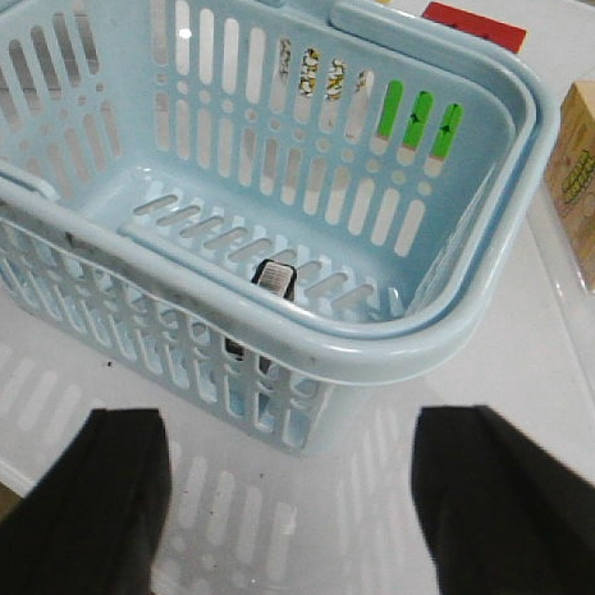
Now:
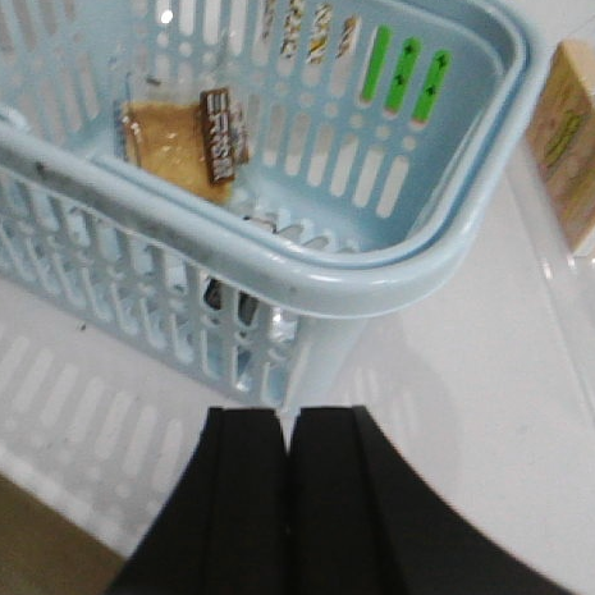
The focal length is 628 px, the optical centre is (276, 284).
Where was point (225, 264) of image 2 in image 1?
[246, 333]
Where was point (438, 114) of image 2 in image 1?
[452, 165]
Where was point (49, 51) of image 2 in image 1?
[76, 99]
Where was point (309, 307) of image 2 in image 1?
[328, 375]
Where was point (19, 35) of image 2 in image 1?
[48, 86]
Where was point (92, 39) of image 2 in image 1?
[117, 85]
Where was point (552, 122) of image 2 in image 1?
[568, 160]
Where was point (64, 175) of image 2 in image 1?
[94, 245]
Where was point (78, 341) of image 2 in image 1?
[105, 376]
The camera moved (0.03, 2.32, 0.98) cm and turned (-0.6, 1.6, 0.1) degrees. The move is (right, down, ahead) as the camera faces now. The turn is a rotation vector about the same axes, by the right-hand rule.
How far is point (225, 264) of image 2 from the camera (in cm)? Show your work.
Same point in image 1: (246, 333)
Lens distortion: small
Corrected for the turn = (246, 333) rotated by (0.6, -1.6, -0.1) degrees = (229, 327)
Disparity in y = 327 - 264 = 63 px
Pixels from centre = 327 - 284 = 43 px
Depth = (focal length · move down - pixels from centre · move ahead) / disparity = (628 · 2.32 - 43 · 0.98) / 63 = (1456.96 - 42.14) / 63 = 1414.82 / 63 = 22.5 cm
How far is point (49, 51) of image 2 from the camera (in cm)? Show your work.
Same point in image 1: (76, 99)
Lens distortion: small
Corrected for the turn = (76, 99) rotated by (0.6, -1.6, -0.1) degrees = (56, 90)
Disparity in y = 90 - 51 = 39 px
Pixels from centre = 90 - 284 = -194 px
Depth = (focal length · move down - pixels from centre · move ahead) / disparity = (628 · 2.32 - (-194) · 0.98) / 39 = (1456.96 - (-190.12)) / 39 = 1647.08 / 39 = 42.2 cm
